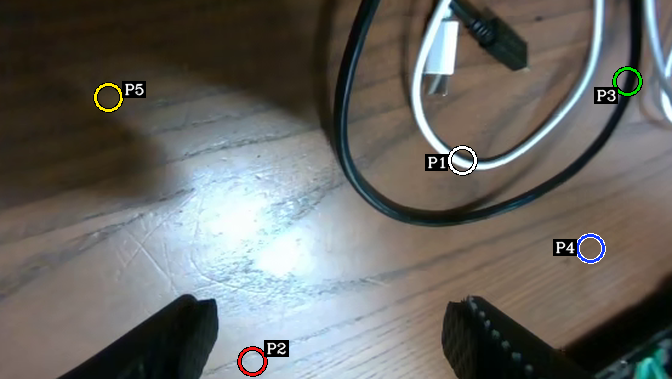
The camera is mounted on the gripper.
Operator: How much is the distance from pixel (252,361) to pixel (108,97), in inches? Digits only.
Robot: 4.4
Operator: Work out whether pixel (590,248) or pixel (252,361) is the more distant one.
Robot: pixel (590,248)
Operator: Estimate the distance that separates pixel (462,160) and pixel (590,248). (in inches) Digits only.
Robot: 5.0
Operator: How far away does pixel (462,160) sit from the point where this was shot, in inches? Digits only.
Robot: 6.2
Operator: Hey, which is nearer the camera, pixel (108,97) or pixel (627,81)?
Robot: pixel (108,97)
